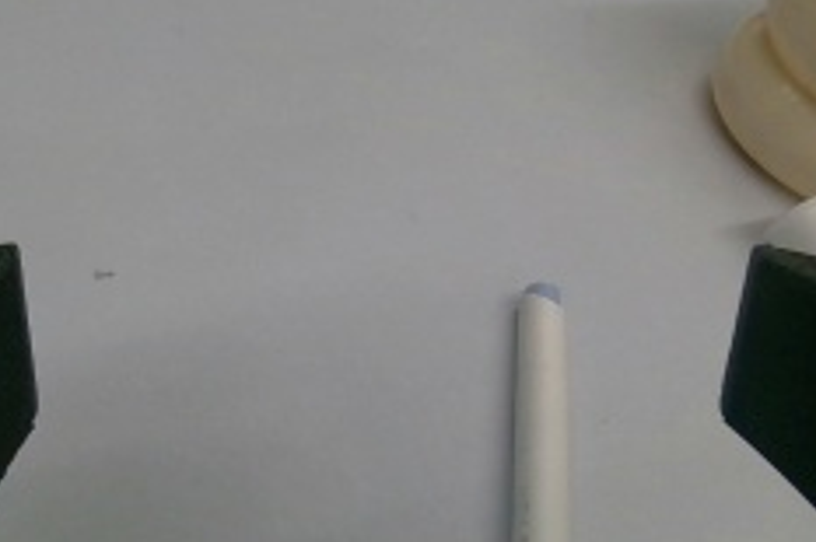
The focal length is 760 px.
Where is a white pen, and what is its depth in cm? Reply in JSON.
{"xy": [534, 494], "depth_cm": 17.4}
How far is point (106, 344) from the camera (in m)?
0.18
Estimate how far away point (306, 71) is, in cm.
25.7
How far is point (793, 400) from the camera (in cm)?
8.7
